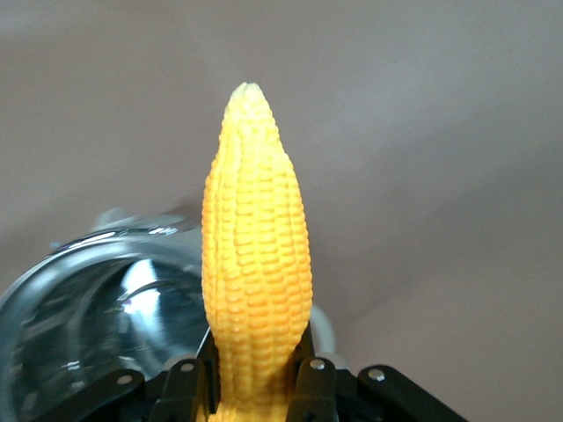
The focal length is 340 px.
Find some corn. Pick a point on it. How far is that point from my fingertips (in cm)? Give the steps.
Where the fingertips would meet: pixel (261, 336), depth ≈ 16.4 cm
Corn: pixel (257, 259), depth ≈ 12.6 cm
Ahead = object depth - fingertip depth = 12.6 - 16.4 = -3.8 cm
Right of the fingertips ≈ 0.1 cm
Down from the fingertips ≈ -4.2 cm
Straight-line distance = √(ahead² + right² + down²) = √((-3.8)² + 0.1² + (-4.2)²) = 5.7 cm
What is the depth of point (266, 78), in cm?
37.1
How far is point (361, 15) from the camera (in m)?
0.371
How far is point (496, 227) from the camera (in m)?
0.377
